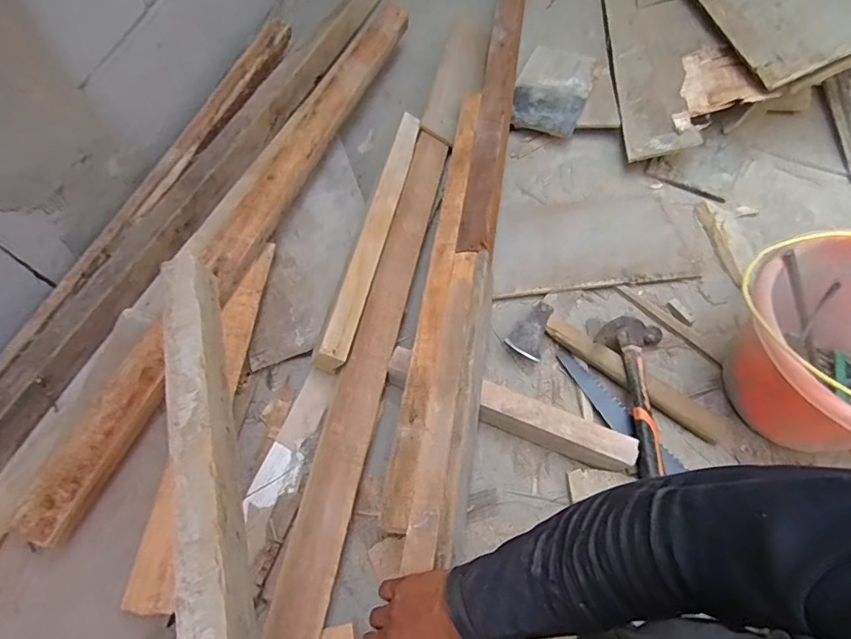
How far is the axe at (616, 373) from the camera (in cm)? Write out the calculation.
Endpoints: (543, 318), (724, 437)
Real size ≈ 31.6 cm
Apparent size = √((724 − 543)² + (437 − 318)²) = 217 px
Focal length ≈ 510 px
Depth = focal length × real size / apparent size = 510 × 31.6 / 217 = 74.3 cm
